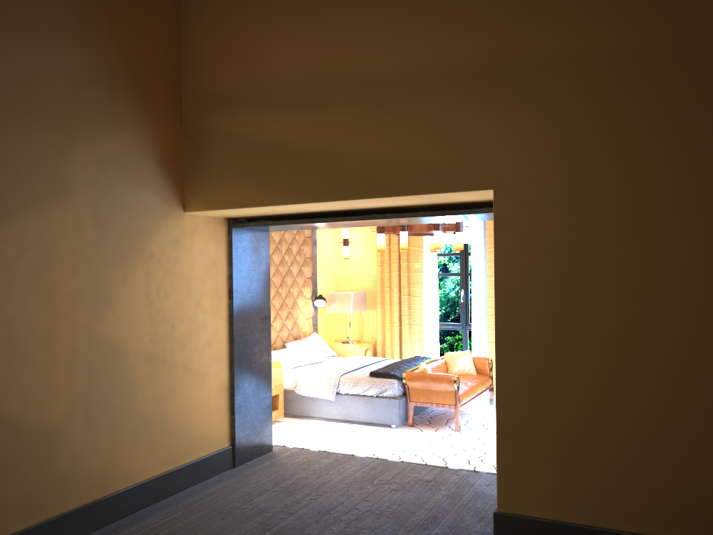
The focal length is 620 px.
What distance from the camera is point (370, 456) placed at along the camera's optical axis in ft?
18.7

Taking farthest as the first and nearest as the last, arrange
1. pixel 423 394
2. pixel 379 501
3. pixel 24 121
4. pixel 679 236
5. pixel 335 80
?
pixel 423 394 → pixel 379 501 → pixel 335 80 → pixel 24 121 → pixel 679 236

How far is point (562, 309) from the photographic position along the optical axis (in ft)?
12.0

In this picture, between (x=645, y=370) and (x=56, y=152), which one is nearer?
(x=645, y=370)

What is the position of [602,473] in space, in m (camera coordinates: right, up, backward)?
(1.43, -1.12, -3.58)

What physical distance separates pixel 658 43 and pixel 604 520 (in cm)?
271

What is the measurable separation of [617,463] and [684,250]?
4.13ft

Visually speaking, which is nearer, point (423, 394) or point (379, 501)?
point (379, 501)

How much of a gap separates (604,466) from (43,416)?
3.38 meters

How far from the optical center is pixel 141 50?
455 cm

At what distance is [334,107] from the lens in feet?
14.2

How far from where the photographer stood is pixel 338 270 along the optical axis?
9768 millimetres

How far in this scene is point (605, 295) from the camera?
3557mm

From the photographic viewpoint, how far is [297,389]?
7109 millimetres

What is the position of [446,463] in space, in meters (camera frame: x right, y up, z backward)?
(0.80, -1.62, -5.45)

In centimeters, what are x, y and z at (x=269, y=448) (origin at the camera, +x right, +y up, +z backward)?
(-83, -160, -590)

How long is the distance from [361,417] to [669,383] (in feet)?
13.0

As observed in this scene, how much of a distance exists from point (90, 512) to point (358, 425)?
10.9ft

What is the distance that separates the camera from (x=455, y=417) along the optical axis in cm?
656

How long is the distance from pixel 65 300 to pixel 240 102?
1925 mm

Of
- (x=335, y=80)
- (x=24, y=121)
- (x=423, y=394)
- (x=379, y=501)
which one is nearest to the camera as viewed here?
(x=24, y=121)

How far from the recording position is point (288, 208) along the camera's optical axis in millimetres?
4741
